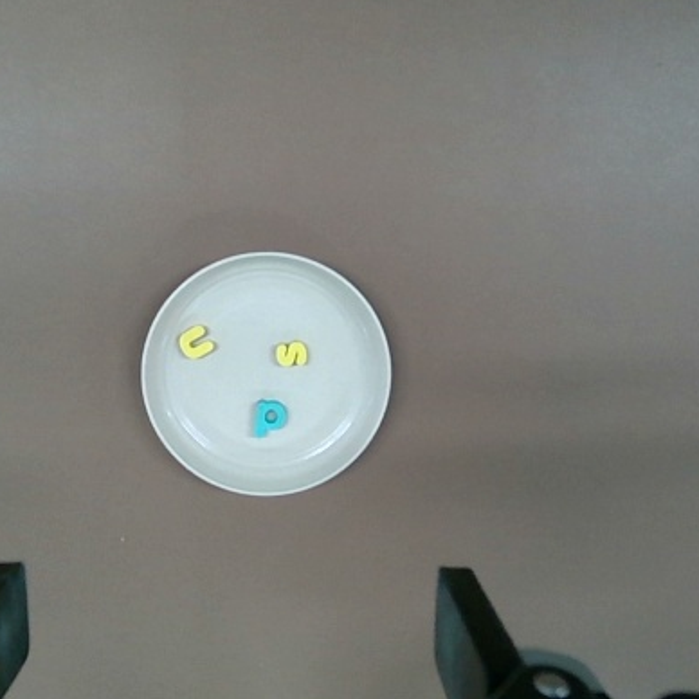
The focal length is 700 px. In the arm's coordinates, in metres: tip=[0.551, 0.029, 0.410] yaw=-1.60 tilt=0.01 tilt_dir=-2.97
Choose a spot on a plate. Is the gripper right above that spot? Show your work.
Plate: pixel (265, 352)
Where the gripper would land: (264, 338)
Offset right in the image: about 0.001 m
Offset up in the image: about -0.011 m
Image right, in the arm's axes = (cos(yaw), sin(yaw)) = (cos(-1.60), sin(-1.60)) = (-0.029, -1.000)
Image up, in the arm's axes = (-sin(yaw), cos(yaw)) = (1.000, -0.029)
Move = offset right * image right + offset up * image up = 0.001 * (-0.029, -1.000) + (-0.011) * (1.000, -0.029) = (-0.011, -0.001) m
Target = tip + move = (0.551, 0.029) + (-0.011, -0.001) = (0.540, 0.028) m
Distance to move = sqrt((-0.011)^2 + (-0.001)^2) = 0.011 m
Lined up (within 0.02 m)? 0.011 < 0.02, so yes
